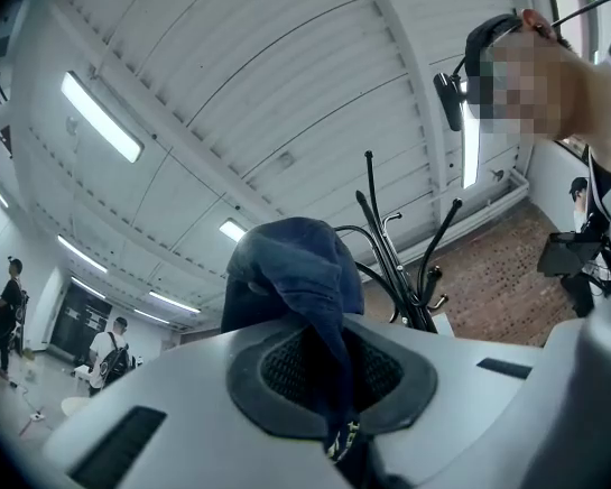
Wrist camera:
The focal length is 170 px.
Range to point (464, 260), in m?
1.863 metres.

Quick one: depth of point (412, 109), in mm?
Somewhere near 1067 millimetres.

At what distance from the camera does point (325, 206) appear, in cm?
Roughly 191.9 centimetres.

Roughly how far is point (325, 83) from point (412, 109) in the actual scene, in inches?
Straight line: 32.1 inches.

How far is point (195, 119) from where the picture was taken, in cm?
That's 108.9 centimetres.

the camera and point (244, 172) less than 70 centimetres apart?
no

